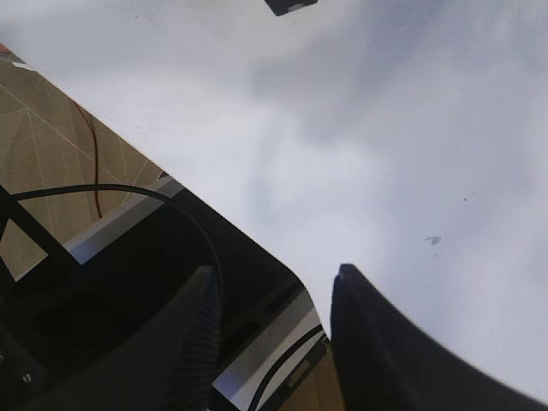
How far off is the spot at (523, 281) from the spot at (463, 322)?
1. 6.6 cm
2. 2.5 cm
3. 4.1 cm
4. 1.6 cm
3. 4.1 cm
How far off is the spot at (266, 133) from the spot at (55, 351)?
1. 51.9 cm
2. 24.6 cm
2. 24.6 cm
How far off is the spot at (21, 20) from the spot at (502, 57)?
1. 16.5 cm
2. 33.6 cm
2. 33.6 cm
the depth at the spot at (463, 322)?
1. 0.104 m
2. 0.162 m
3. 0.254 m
3. 0.254 m
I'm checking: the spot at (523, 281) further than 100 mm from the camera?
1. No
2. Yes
2. Yes
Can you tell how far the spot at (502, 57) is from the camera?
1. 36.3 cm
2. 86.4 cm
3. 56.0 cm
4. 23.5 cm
4. 23.5 cm
